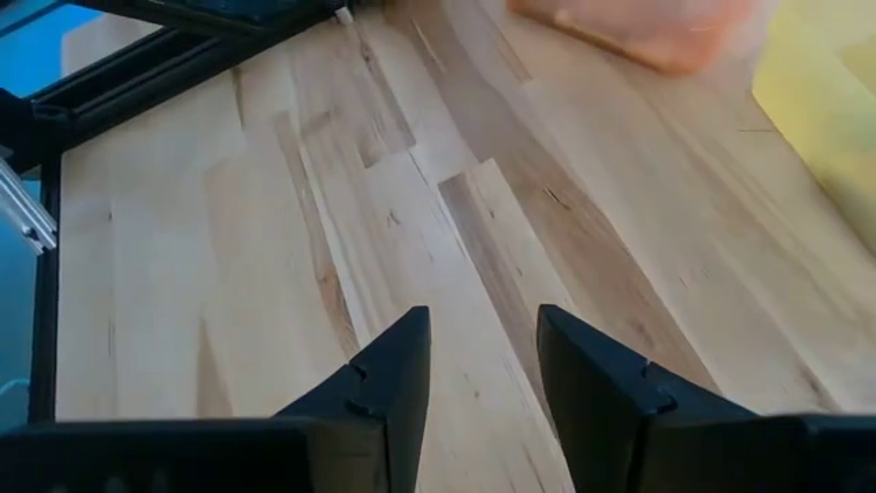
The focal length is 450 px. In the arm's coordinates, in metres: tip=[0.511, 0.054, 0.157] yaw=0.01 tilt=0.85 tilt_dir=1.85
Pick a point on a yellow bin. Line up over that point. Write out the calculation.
Yellow bin: pixel (816, 73)
Where the gripper would land: (548, 400)
Error right in the image: about 0.154 m
Error up in the image: about 0.148 m
Image right, in the arm's axes = (cos(yaw), sin(yaw)) = (cos(0.01), sin(0.01)) = (1.000, 0.010)
Image up, in the arm's axes = (-sin(yaw), cos(yaw)) = (-0.010, 1.000)
Move = error right * image right + error up * image up = 0.154 * (1.000, 0.010) + 0.148 * (-0.010, 1.000) = (0.153, 0.150) m
Target = tip + move = (0.511, 0.054) + (0.153, 0.150) = (0.664, 0.204) m
Distance to move = sqrt(0.153^2 + 0.150^2) = 0.214 m
Lined up already (within 0.02 m)? 0.214 >= 0.02, so no
